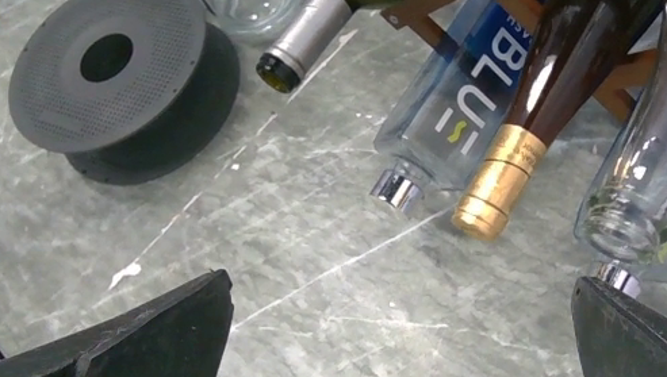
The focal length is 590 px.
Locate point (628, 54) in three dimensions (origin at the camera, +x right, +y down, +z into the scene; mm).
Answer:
(177, -81, 334)

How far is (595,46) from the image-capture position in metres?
0.317

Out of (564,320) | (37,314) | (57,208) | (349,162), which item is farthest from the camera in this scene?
(57,208)

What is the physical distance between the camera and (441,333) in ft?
1.392

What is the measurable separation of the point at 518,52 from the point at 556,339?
20.7cm

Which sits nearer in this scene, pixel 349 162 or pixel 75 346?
pixel 75 346

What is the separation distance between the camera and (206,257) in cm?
52.3

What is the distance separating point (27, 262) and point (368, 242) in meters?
0.331

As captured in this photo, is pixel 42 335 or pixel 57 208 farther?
pixel 57 208

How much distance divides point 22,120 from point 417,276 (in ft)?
1.256

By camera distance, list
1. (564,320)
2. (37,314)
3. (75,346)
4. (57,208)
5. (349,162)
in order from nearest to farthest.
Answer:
(75,346) → (564,320) → (349,162) → (37,314) → (57,208)

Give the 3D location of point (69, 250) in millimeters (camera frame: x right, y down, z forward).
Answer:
(-239, 58, 577)

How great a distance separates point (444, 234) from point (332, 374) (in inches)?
5.42

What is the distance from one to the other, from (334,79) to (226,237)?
0.580 ft

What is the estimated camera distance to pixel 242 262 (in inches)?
20.02

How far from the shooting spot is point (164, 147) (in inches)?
22.41

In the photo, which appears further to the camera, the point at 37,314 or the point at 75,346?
the point at 37,314

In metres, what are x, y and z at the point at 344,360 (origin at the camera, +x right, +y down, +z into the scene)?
(0.009, 0.130, 0.441)

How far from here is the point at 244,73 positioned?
60.3 centimetres

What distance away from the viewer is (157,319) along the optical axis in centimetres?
11.5

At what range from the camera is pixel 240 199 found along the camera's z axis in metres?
0.539

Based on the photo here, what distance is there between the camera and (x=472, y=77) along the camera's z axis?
15.66 inches

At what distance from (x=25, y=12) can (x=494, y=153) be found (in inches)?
25.87
